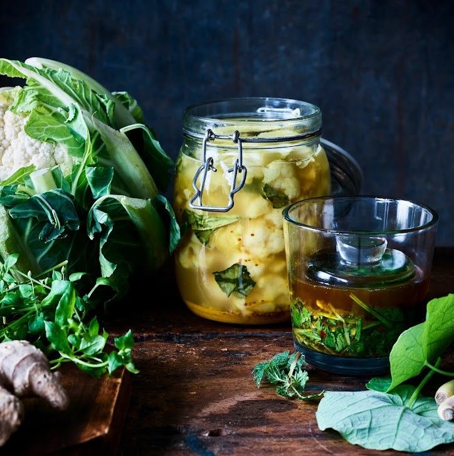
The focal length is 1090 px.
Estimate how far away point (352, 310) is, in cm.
71.1
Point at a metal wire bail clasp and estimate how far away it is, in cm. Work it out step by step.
Position in the image: (211, 168)
Edge pixels: (207, 210), (235, 130)
Apparent size = √((235 - 207)² + (210 - 130)²) = 85 px
Physical size ≈ 6.0 cm
Distance = focal length × physical size / apparent size = 1090 × 6.0 / 85 = 76.9 cm
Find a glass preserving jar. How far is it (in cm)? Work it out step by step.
Position in the image: (243, 203)
Edge pixels: (221, 320), (262, 98)
Apparent size = √((262 - 221)² + (320 - 98)²) = 226 px
Physical size ≈ 16.3 cm
Distance = focal length × physical size / apparent size = 1090 × 16.3 / 226 = 78.6 cm
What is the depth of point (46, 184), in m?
0.79
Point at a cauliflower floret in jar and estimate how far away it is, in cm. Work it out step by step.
Position in the image: (263, 238)
Edge pixels: (245, 226), (283, 250)
Apparent size = √((283 - 245)² + (250 - 226)²) = 45 px
Physical size ≈ 3.2 cm
Distance = focal length × physical size / apparent size = 1090 × 3.2 / 45 = 77.5 cm
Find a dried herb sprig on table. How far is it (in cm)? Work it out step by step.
Position in the image: (285, 375)
Edge pixels: (256, 364), (322, 391)
Apparent size = √((322 - 256)² + (391 - 364)²) = 71 px
Physical size ≈ 4.7 cm
Distance = focal length × physical size / apparent size = 1090 × 4.7 / 71 = 72.2 cm
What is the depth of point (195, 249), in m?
0.81
